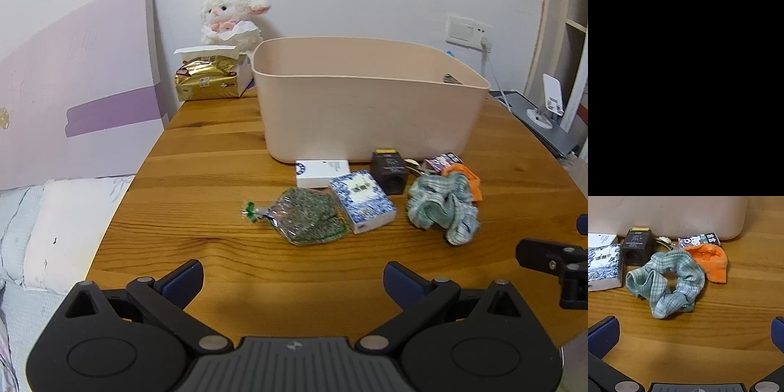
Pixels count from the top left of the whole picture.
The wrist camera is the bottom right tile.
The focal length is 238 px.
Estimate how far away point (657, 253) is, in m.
0.268
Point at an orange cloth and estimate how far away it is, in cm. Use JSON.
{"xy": [711, 262], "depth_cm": 27.5}
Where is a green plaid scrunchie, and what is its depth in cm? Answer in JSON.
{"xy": [665, 284], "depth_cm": 23.6}
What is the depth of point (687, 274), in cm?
25.2
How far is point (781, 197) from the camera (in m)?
0.440
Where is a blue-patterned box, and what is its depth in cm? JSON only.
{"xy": [603, 268], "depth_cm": 27.1}
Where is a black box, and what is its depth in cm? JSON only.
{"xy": [637, 248], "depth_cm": 28.3}
